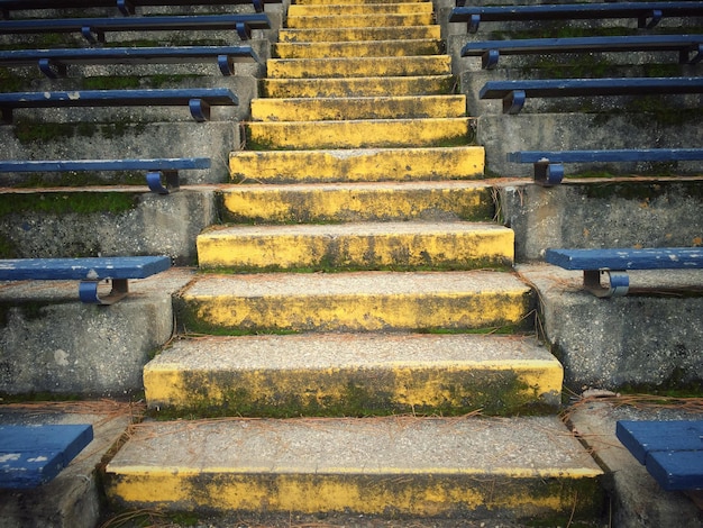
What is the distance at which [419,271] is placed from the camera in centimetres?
229

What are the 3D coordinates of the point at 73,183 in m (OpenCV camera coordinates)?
(-1.71, -0.49, 2.79)

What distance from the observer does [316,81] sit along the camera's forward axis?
11.9 ft

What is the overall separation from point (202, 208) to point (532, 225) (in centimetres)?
173

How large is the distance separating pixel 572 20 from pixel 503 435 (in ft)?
12.5

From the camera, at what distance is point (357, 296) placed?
77.7 inches

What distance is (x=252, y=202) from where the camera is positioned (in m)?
2.61

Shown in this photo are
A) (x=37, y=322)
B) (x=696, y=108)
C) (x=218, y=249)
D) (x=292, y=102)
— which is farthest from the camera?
(x=292, y=102)

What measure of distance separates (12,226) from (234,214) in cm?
110

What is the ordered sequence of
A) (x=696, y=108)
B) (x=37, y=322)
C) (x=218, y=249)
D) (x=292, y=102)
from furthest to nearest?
(x=292, y=102) → (x=696, y=108) → (x=218, y=249) → (x=37, y=322)

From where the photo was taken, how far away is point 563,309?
180 centimetres

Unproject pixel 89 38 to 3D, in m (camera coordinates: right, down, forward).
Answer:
(-2.25, -1.93, 3.88)

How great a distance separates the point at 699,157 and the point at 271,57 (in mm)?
3430

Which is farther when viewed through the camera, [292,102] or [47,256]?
[292,102]

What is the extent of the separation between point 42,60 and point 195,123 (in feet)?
4.39

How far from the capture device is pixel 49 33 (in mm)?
4086

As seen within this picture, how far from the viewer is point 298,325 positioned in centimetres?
202

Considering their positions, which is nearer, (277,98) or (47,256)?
(47,256)

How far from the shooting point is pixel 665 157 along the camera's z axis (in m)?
2.16

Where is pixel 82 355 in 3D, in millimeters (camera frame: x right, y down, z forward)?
(-1104, 376, 1855)

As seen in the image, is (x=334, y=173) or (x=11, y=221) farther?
(x=334, y=173)

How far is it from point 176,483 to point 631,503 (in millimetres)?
1401

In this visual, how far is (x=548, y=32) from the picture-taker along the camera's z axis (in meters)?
3.83
